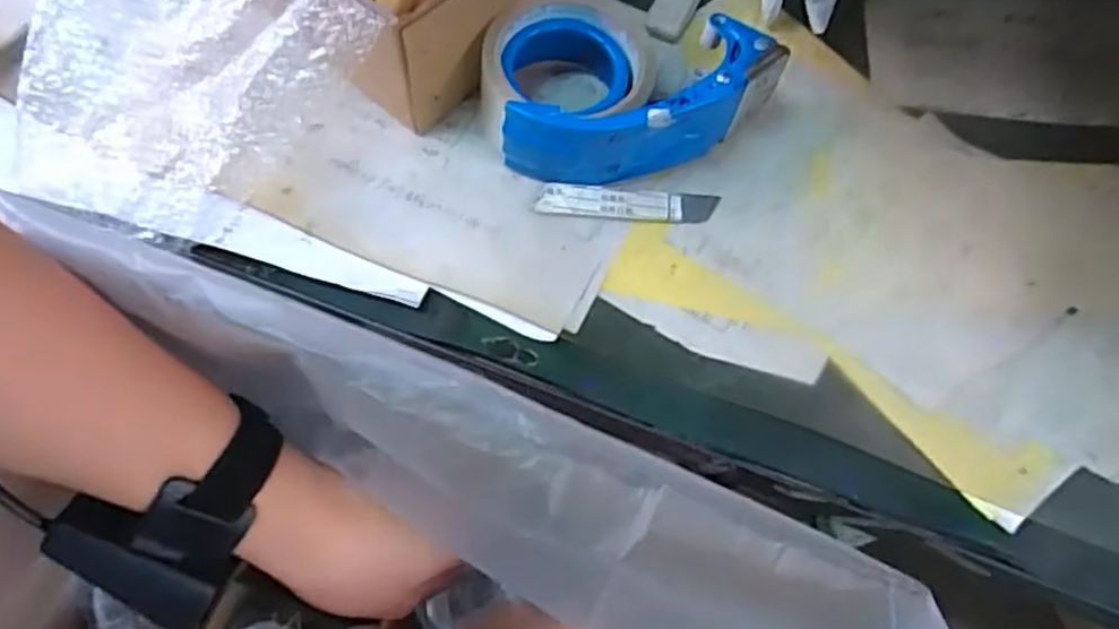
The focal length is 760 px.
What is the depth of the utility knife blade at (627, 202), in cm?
43.3
